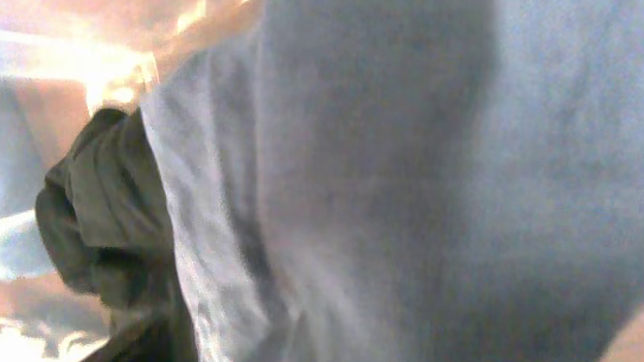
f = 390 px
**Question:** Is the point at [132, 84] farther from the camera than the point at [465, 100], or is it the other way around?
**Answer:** The point at [132, 84].

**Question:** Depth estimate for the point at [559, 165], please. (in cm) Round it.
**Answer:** 9 cm.

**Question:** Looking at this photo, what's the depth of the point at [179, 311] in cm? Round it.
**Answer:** 19 cm.

